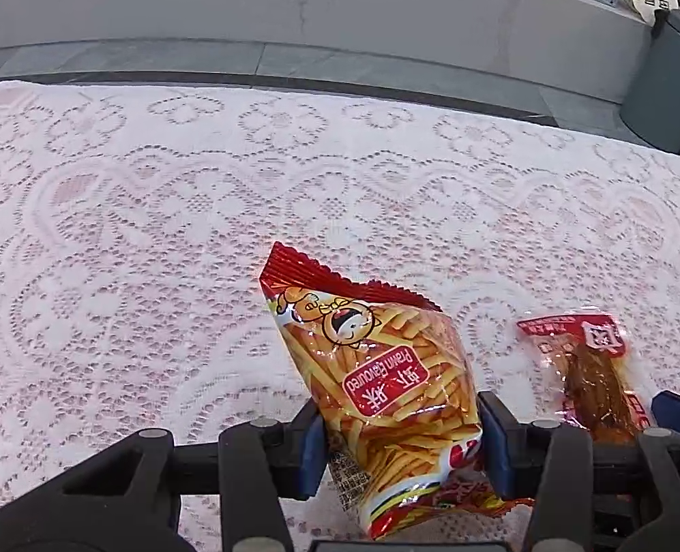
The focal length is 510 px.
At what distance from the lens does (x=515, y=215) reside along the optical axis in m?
0.30

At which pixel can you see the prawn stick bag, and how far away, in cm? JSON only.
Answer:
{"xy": [395, 372], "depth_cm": 12.6}

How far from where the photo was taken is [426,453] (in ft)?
0.39

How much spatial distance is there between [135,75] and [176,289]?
1.14 m

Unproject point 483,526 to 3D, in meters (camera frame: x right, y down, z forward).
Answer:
(0.052, 0.095, 0.170)

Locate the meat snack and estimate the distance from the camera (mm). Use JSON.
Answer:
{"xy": [592, 379], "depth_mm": 213}

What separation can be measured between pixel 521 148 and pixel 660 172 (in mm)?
143

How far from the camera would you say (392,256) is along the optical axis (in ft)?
0.86

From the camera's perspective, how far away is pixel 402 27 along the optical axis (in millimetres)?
1245

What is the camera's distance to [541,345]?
0.773 ft

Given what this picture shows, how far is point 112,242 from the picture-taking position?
9.73 inches

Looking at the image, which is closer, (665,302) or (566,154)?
(665,302)

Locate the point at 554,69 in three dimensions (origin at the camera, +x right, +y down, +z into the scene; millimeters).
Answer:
(610, -614, 1305)

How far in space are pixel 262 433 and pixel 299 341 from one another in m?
0.03

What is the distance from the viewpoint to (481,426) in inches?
4.74

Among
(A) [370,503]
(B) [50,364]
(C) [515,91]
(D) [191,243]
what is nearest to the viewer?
(A) [370,503]

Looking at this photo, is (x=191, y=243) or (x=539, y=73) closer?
(x=191, y=243)

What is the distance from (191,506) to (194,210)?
0.16 m

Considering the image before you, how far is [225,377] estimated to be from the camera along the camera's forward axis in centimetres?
20.8
